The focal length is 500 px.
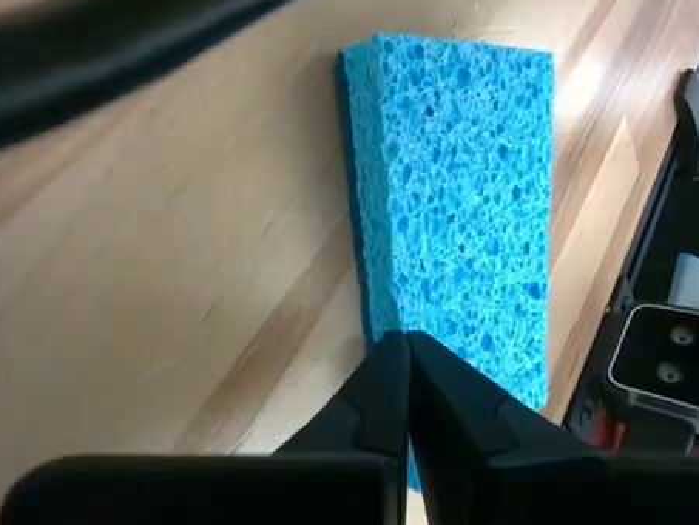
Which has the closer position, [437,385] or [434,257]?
[437,385]

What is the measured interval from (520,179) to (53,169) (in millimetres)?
104

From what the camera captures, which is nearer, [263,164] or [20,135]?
[20,135]

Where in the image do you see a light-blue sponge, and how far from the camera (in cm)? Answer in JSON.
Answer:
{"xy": [460, 189], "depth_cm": 11.5}

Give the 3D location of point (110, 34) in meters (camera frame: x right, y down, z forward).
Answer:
(-0.035, -0.033, 0.074)

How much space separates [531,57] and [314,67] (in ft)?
0.191

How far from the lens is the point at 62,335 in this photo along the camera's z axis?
0.073m

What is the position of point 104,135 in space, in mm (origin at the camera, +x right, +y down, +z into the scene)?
(-36, -19, 75)

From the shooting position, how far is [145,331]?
0.081 meters

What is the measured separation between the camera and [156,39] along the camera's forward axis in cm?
7.9

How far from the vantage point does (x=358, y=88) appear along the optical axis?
0.101 meters

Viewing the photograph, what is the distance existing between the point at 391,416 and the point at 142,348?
1.65 inches

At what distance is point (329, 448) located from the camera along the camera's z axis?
5.9cm

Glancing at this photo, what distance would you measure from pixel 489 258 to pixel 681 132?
0.794 feet

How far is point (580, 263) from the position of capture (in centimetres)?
19.9

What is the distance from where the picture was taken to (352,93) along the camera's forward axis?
0.336 feet

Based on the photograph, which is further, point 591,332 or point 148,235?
point 591,332

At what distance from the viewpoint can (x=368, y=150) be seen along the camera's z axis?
10.3 centimetres
